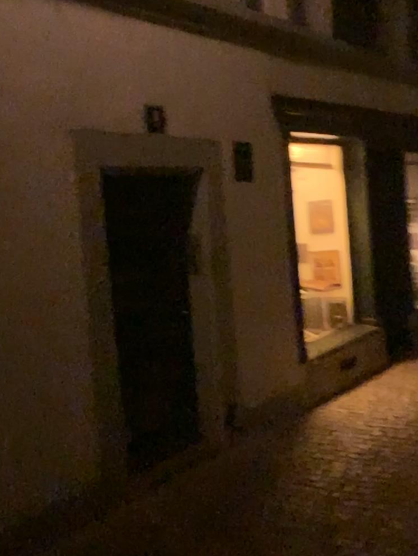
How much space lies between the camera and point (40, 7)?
14.7ft

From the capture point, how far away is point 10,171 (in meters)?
4.30

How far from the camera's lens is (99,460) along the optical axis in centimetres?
492

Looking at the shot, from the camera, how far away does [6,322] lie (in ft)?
14.0

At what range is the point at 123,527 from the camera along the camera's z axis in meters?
4.60

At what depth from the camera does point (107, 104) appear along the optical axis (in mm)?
4982
